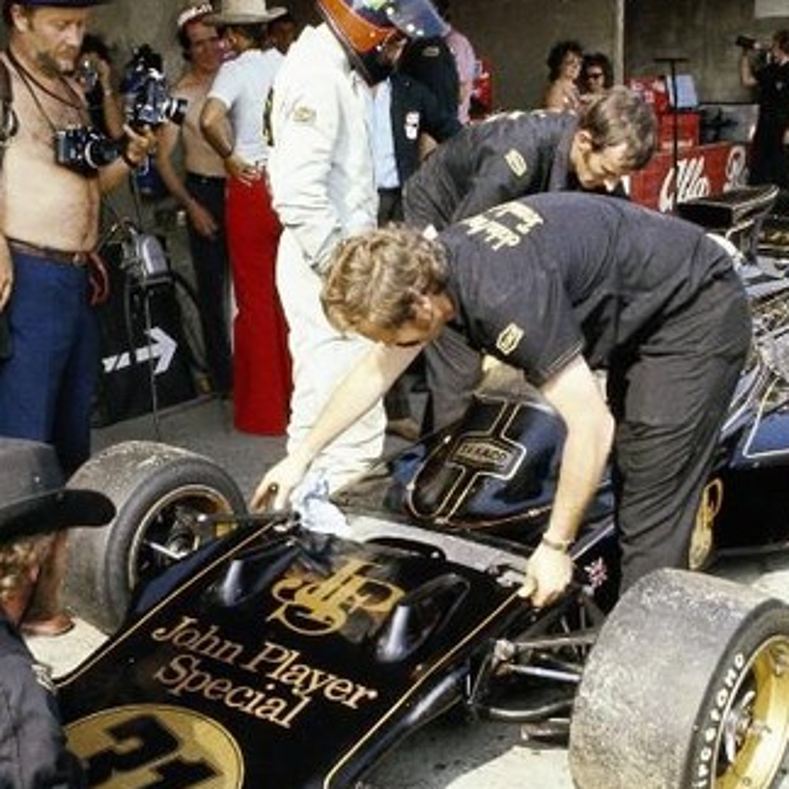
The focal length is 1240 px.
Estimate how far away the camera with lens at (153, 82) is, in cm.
432.8
